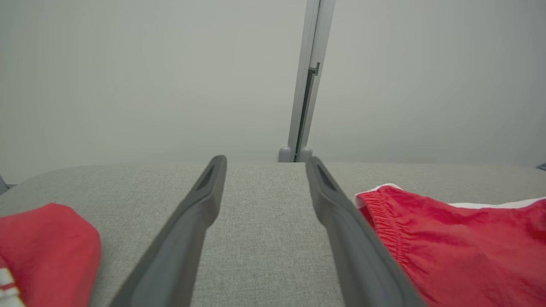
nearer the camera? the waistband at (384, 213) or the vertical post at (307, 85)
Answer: waistband
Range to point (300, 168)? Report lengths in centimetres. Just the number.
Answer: 36.2
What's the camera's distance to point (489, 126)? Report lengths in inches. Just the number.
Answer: 27.4
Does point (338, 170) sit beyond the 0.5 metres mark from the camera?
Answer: No
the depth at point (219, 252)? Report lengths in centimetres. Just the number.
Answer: 20.0
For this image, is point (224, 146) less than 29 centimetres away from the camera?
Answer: No
